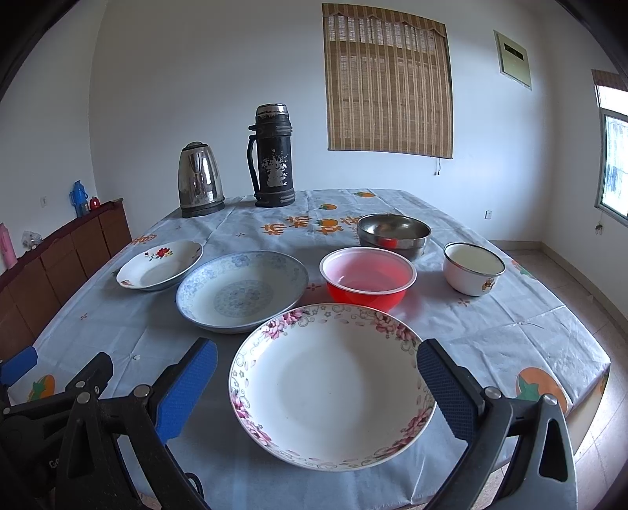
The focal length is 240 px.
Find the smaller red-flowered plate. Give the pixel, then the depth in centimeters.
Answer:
(159,265), 40.9 centimeters

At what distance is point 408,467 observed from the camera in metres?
0.125

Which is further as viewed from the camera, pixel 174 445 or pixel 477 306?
pixel 477 306

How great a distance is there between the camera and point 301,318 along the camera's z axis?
0.827ft

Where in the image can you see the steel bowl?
(393, 232)

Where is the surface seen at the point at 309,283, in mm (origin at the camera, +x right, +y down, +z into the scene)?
(-10, 19, 353)

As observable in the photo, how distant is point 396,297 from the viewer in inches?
9.83

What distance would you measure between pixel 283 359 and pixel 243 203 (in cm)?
71.9

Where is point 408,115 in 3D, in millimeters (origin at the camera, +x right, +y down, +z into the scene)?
(808, -1353, 1688)

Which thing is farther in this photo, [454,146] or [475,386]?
[454,146]

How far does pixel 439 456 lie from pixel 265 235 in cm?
48.8

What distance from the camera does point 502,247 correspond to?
230.1 cm

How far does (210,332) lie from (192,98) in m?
2.205

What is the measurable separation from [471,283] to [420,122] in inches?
81.81

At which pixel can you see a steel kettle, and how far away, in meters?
[200,180], 0.681 meters

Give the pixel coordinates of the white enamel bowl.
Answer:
[473, 269]

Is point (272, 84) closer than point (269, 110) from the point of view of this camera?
No

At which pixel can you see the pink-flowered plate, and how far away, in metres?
(332, 387), 0.197 metres

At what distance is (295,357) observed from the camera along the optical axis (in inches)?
9.00

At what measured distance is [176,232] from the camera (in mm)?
593

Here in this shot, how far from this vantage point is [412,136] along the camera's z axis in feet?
5.841

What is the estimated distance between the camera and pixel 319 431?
15.8 centimetres

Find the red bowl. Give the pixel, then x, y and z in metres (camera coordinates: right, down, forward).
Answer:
(368, 281), at (0.074, 0.016, 0.339)
